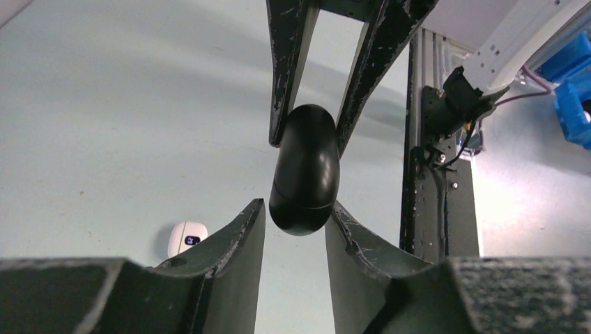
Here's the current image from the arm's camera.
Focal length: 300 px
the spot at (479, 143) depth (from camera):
60.9 centimeters.
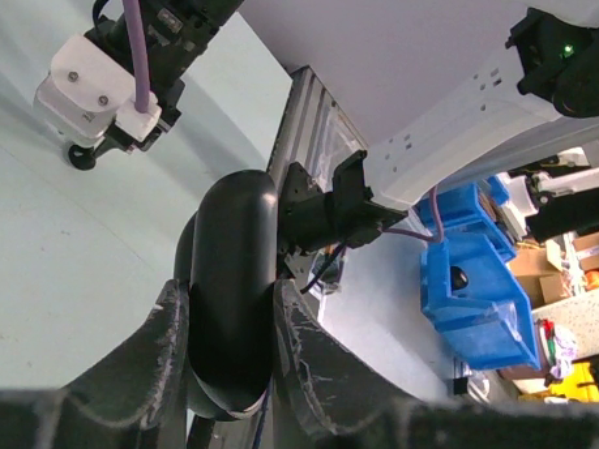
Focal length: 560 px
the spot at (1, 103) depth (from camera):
42.1 centimeters.
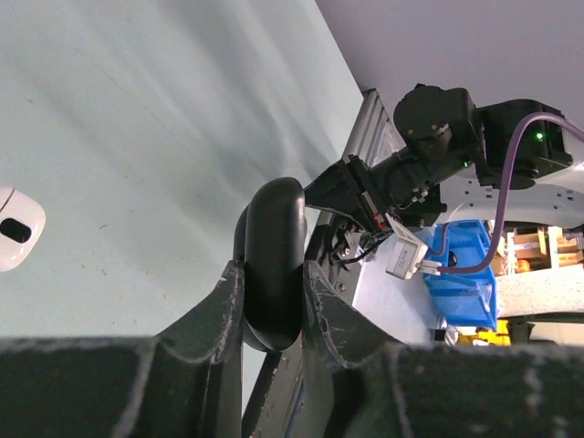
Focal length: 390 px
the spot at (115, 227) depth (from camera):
33.0 centimeters.
